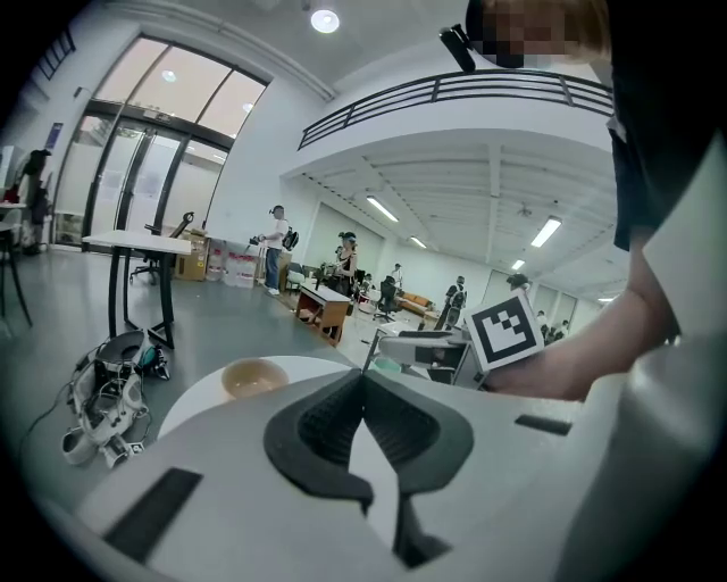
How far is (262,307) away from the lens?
2.246 m

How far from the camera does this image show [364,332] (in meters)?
3.256

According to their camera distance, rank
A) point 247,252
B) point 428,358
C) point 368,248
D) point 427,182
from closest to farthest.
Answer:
point 428,358
point 427,182
point 247,252
point 368,248

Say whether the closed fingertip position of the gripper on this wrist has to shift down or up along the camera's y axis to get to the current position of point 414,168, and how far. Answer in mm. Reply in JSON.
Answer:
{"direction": "up", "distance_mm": 1917}

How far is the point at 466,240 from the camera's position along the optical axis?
4460mm

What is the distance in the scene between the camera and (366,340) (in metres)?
2.937

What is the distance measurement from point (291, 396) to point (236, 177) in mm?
4182

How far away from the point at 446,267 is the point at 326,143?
4908mm

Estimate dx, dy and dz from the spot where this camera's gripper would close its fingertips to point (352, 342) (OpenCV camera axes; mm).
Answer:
(-166, 823, 2558)

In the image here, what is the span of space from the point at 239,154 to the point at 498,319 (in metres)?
4.389

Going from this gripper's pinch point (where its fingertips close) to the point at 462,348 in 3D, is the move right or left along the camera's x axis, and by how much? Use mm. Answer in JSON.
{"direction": "right", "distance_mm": 105}

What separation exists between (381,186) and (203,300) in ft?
11.416

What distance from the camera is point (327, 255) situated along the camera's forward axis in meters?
4.983

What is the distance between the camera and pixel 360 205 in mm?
4691

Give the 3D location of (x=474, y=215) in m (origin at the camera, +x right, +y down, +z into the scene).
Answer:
(2.270, -1.481, 2.976)

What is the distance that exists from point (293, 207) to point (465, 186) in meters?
3.595

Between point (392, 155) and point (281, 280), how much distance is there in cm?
345.6

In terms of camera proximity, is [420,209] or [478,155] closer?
[478,155]

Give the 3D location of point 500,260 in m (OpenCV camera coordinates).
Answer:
(4.377, -0.866, 4.560)

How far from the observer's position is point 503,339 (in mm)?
134

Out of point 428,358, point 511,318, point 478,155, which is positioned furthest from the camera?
point 478,155

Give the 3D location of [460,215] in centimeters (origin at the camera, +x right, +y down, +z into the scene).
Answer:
(209.9, -156.0, 322.1)

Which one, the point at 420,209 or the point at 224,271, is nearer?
the point at 224,271

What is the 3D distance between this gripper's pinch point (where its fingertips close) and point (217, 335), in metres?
1.820

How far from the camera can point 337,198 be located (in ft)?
14.833

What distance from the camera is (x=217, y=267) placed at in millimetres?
2490

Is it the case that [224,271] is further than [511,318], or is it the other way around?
[224,271]
